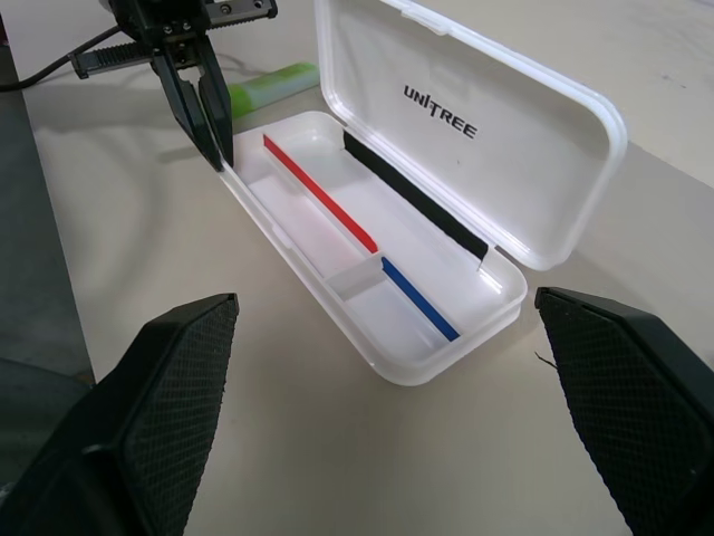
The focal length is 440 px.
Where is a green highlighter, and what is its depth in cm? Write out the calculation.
Position in the image: (281, 84)
Edge pixels: (267, 74), (278, 100)
Span in the image = sqrt((278 - 267)^2 + (100 - 74)^2) = 28 px
Actual span ≈ 2.2 cm
Distance = focal length * actual span / span in the image = 440 * 2.2 / 28 = 34.6 cm
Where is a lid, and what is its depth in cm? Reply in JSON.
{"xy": [511, 145], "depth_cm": 19.9}
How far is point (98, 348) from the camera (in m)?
0.21
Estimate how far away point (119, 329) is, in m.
0.22
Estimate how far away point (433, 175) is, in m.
0.27
